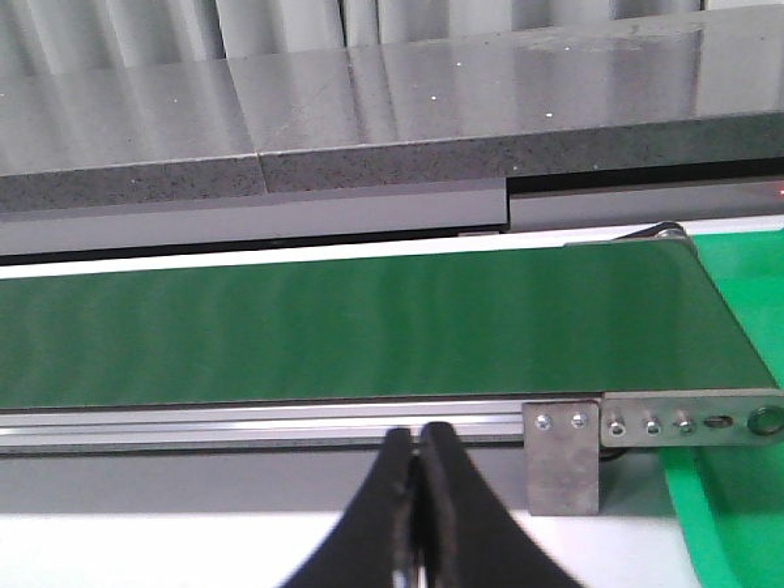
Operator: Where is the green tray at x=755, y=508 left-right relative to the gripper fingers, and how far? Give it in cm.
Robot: Roughly 15.5 centimeters to the right.
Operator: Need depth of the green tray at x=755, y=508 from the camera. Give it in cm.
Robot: 30.3 centimeters, roughly.
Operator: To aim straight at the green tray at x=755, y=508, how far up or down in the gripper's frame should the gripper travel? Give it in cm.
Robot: Jog 12.7 centimeters down.
